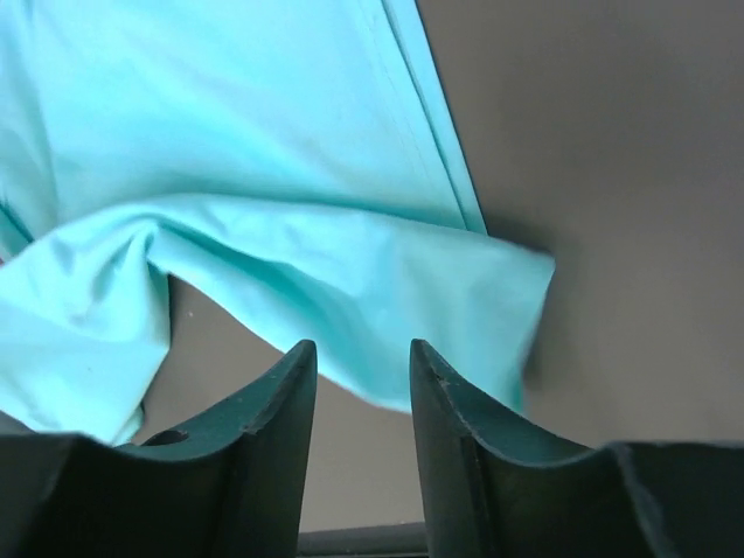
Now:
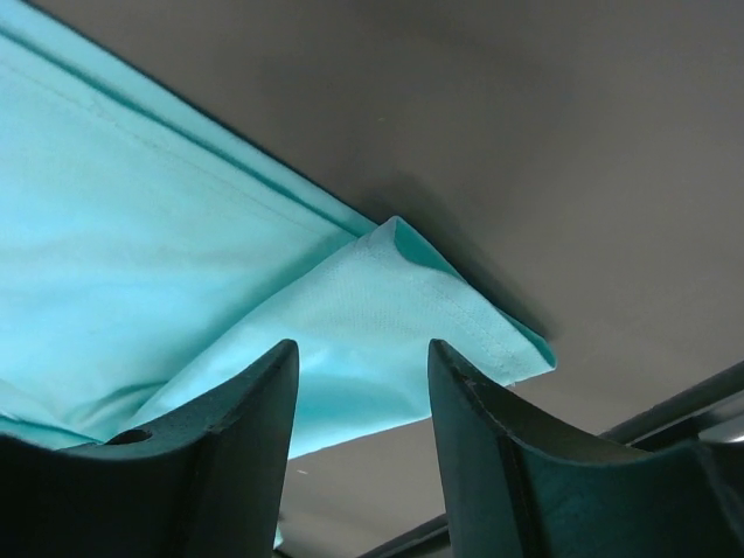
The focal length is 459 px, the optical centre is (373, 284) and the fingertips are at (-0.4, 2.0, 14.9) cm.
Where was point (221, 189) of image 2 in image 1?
[400, 127]
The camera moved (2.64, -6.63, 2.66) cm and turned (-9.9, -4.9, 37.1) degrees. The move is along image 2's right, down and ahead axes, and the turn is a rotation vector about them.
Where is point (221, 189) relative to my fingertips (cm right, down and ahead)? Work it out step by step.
Match in image 1: (400, 127)
Lens distortion: small
Without the rotation = (400, 127) rotated by (9.9, 4.9, -37.1) degrees = (306, 42)
Shift in y = 42 - 189 = -147 px
Pixels from centre = 42 - 284 = -242 px
Depth = (focal length * move down - pixels from centre * move ahead) / shift = (459 * (-6.63) - (-242) * 2.66) / (-147) = (-3043.17 - (-643.72)) / (-147) = -2399.45 / (-147) = 16.3 cm
Right of the camera = (x - centre x) * depth / focal length = (221 - 373) * 16.3 / 459 = -5.4 cm
Down from the camera = (y - centre y) * depth / focal length = (189 - 284) * 16.3 / 459 = -3.4 cm
From the fingertips = (right, down, depth) - fingertips = (-5.4, -3.4, 16.3) - (-0.4, 2.0, 14.9) = (-5.0, -5.4, 1.4) cm
Between the fingers? no
